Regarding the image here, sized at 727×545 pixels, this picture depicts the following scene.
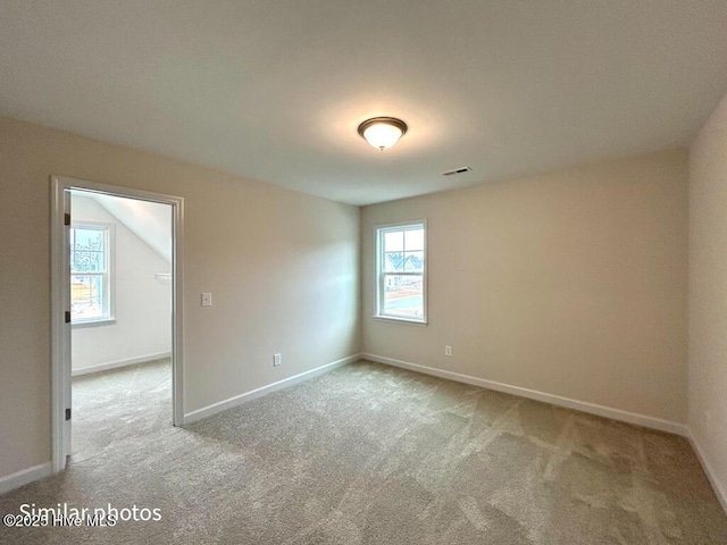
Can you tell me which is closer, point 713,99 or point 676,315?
point 713,99

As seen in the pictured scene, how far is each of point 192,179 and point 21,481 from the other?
2.49 m

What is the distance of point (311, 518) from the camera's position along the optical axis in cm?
174

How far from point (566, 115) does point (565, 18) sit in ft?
3.01

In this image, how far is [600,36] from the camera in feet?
4.40

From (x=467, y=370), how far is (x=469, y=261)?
1.35m

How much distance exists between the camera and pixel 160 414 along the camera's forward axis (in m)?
3.02

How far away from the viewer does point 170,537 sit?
1616 millimetres

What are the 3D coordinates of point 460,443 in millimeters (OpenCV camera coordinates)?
(782, 1376, 2498)

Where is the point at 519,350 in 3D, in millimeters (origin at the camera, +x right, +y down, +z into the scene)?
(1731, 862, 3439)

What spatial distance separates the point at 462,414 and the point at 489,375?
0.88 meters

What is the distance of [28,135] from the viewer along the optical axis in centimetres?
208

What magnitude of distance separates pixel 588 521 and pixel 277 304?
316 cm

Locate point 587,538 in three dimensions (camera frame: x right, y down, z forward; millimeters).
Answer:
(1158, 1375, 1602)

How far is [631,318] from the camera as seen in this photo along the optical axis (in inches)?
110

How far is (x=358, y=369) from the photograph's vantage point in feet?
14.3

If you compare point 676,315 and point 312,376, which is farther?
point 312,376

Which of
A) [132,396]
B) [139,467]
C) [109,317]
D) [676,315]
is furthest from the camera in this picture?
[109,317]

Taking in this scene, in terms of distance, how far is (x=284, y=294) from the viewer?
3.76m

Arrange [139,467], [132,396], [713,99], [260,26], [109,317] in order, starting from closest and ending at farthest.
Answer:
[260,26] < [713,99] < [139,467] < [132,396] < [109,317]

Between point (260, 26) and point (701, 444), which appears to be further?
point (701, 444)

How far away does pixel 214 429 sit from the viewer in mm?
2734

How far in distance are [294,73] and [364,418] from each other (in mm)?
2770
